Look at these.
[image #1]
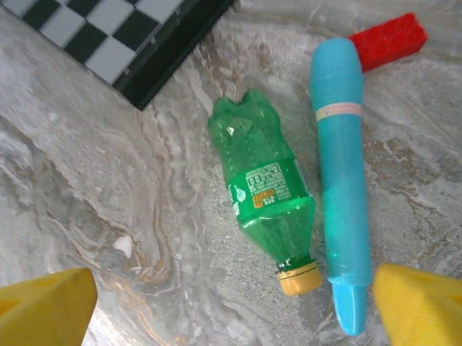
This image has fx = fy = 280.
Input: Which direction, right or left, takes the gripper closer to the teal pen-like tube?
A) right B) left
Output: A)
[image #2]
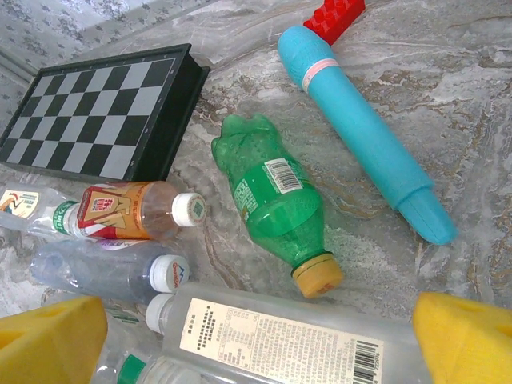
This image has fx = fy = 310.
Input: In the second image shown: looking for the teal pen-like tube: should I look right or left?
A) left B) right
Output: B)
